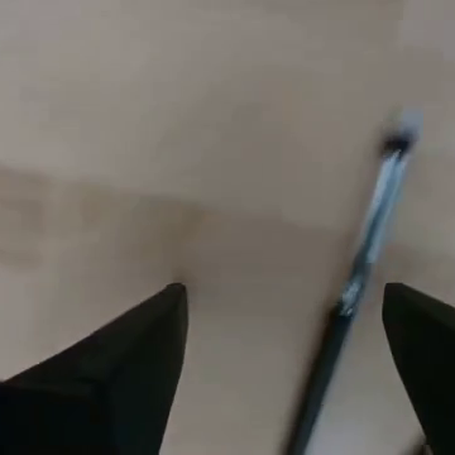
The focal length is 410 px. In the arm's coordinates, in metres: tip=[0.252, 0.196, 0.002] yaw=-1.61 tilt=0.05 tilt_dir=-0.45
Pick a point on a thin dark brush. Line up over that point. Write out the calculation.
Thin dark brush: pixel (368, 240)
Spot straight below the gripper: (278, 280)
Offset right in the picture ≈ 0.026 m
Offset up in the picture ≈ 0.012 m
Picture right, in the arm's axes = (cos(yaw), sin(yaw)) = (cos(-1.61), sin(-1.61)) = (-0.039, -0.999)
Picture up, in the arm's axes = (-sin(yaw), cos(yaw)) = (0.999, -0.039)
Move = offset right × picture right + offset up × picture up = 0.026 × (-0.039, -0.999) + 0.012 × (0.999, -0.039) = (0.011, -0.026) m
New position = tip + move = (0.252, 0.196) + (0.011, -0.026) = (0.263, 0.170) m
Length of the move = √(0.011² + (-0.026)²) = 0.028 m
Lined up to begin with (within 0.02 m)? 0.028 ≥ 0.02, so no
